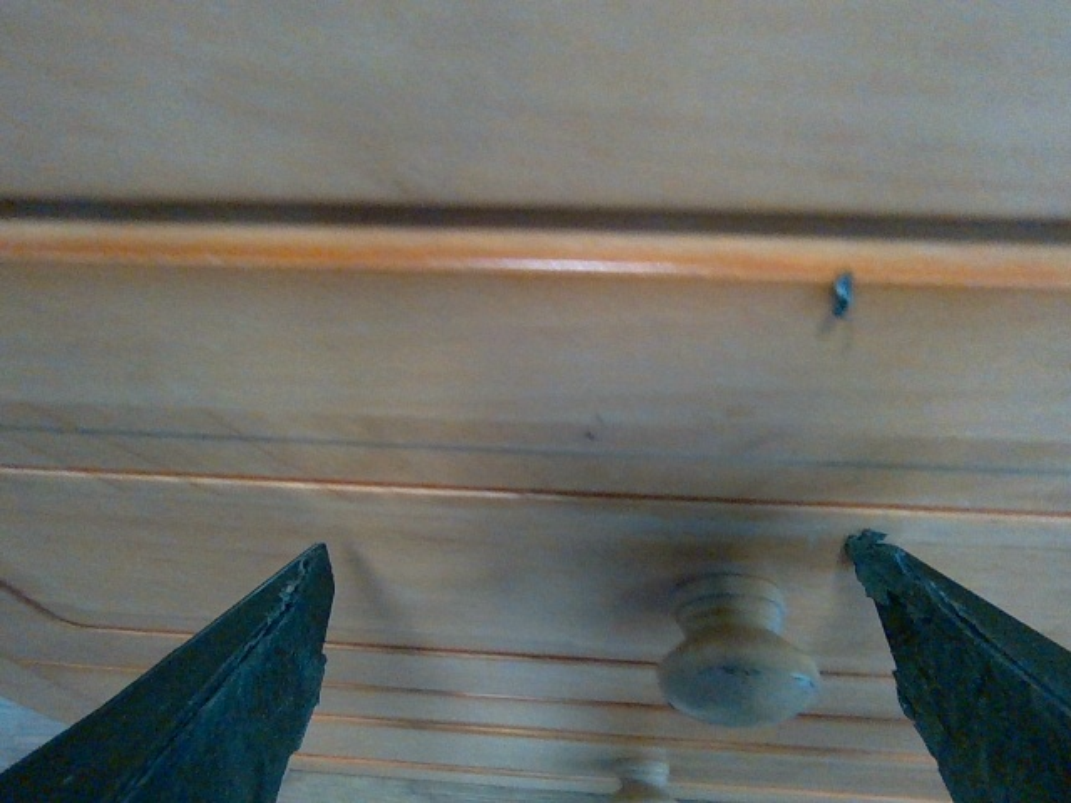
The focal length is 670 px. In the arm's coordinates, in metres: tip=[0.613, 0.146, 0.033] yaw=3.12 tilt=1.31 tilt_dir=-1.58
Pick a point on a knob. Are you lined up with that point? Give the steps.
Knob: pixel (738, 653)
Spot straight below the gripper: (589, 559)
Offset right in the image ≈ 0.022 m
Offset up in the image ≈ -0.011 m
Image right, in the arm's axes = (cos(yaw), sin(yaw)) = (cos(3.12), sin(3.12)) = (-1.000, 0.022)
Image up, in the arm's axes = (-sin(yaw), cos(yaw)) = (-0.022, -1.000)
Move = offset right × image right + offset up × image up = 0.022 × (-1.000, 0.022) + (-0.011) × (-0.022, -1.000) = (-0.022, 0.011) m
New position = tip + move = (0.613, 0.146) + (-0.022, 0.011) = (0.591, 0.157) m
Length of the move = √((-0.022)² + 0.011²) = 0.025 m
Lined up (within 0.02 m)? 0.025 ≥ 0.02, so no
